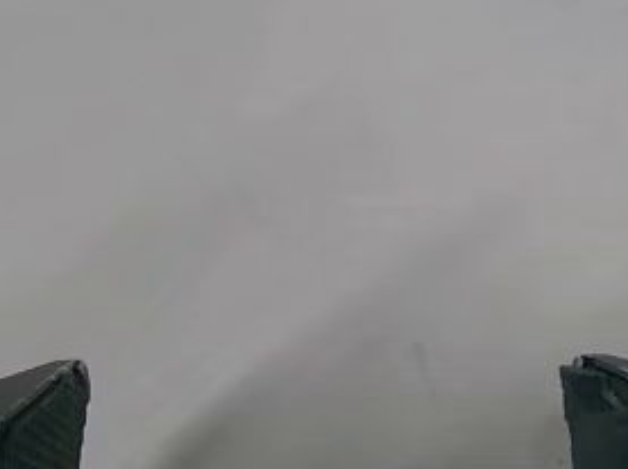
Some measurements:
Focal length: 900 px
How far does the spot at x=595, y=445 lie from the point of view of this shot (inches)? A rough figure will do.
4in.
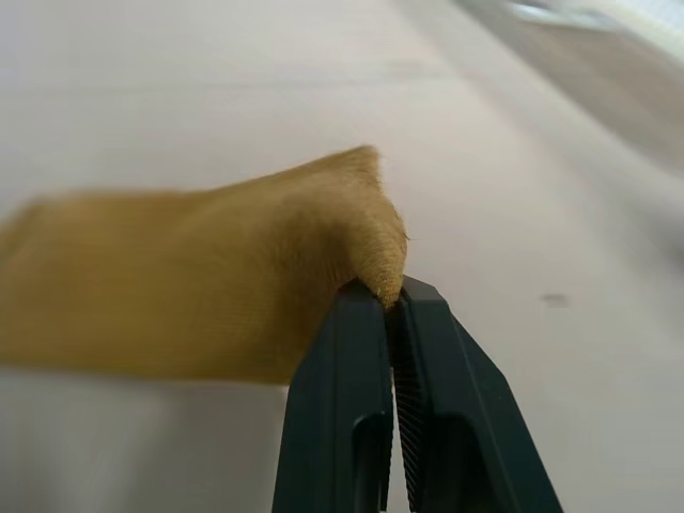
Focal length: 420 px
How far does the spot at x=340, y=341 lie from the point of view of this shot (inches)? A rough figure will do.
3in.
